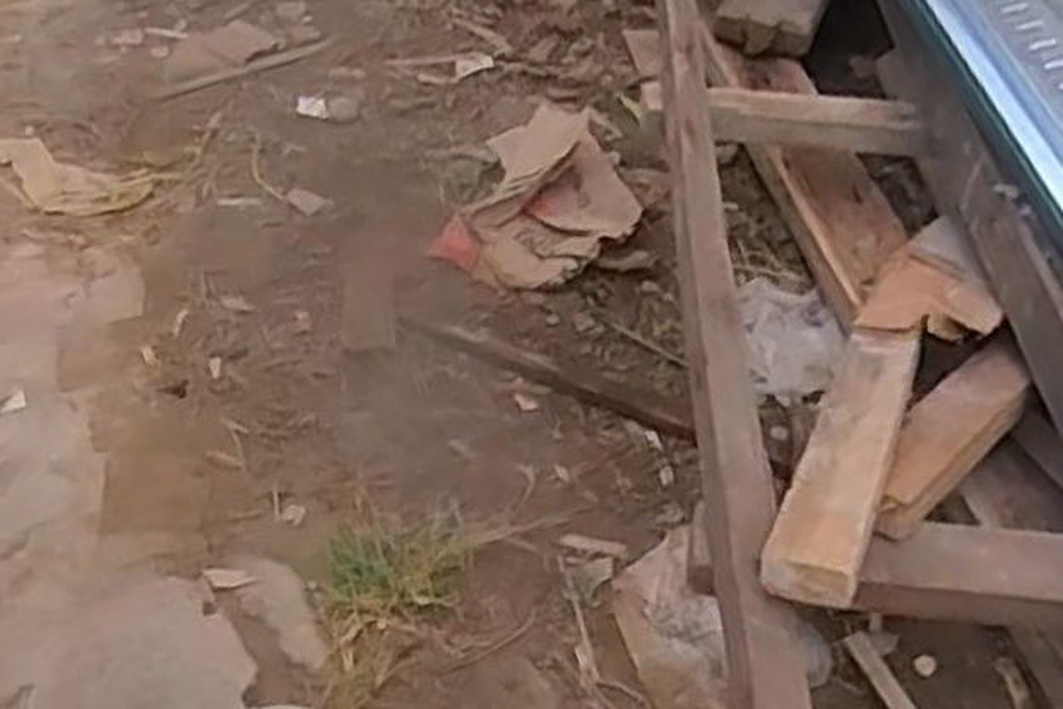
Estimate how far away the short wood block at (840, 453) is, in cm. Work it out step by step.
Endpoints: (878, 333), (800, 604)
Real span ≈ 21.4 cm
Span in the image = sqrt((878 - 800)^2 + (604 - 333)^2) = 282 px
Focal length ≈ 1120 px
Distance from the camera = focal length * real span / span in the image = 1120 * 21.4 / 282 = 85.0 cm
